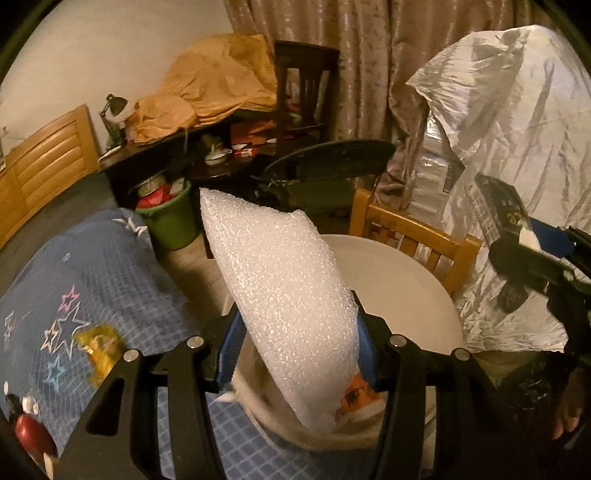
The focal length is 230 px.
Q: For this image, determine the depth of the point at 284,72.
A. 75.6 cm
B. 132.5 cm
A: A
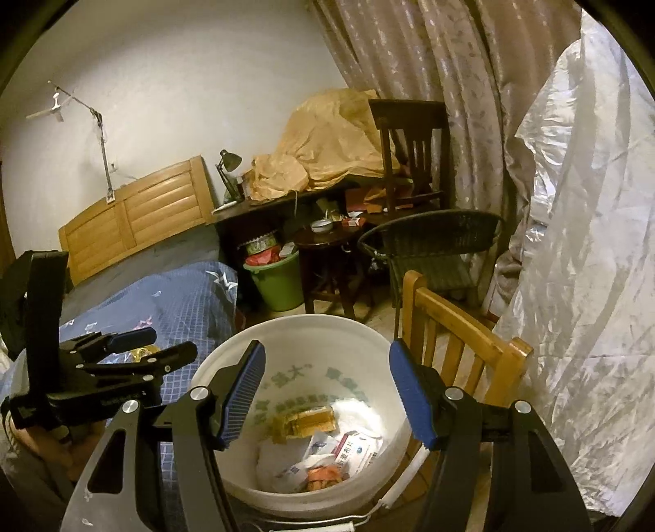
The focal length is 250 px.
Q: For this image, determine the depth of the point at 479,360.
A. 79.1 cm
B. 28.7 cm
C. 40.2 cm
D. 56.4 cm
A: B
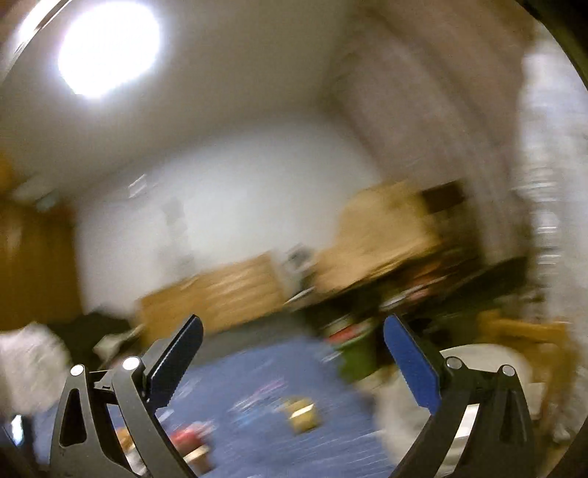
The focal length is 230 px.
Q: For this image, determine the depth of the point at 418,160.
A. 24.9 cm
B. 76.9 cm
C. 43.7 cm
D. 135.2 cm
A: D
